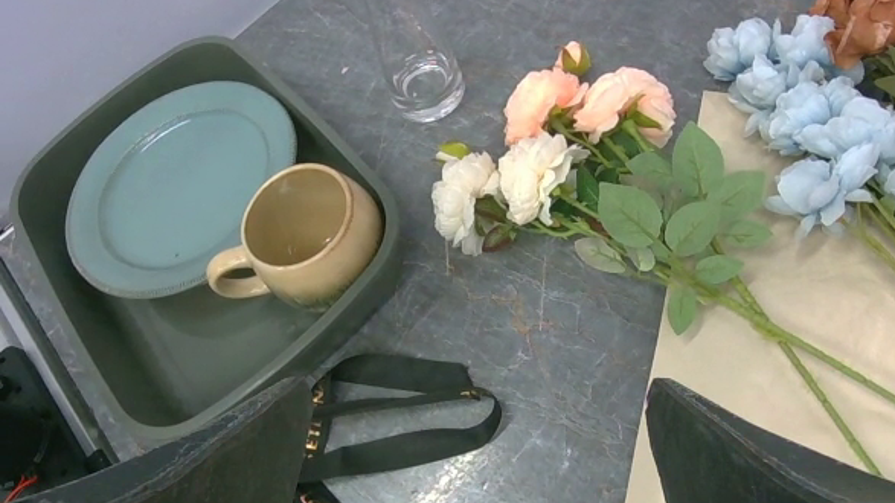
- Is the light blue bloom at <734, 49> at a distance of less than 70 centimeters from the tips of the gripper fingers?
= yes
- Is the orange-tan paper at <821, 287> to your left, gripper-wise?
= no
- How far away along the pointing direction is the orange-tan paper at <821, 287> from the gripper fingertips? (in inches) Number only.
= 7.6
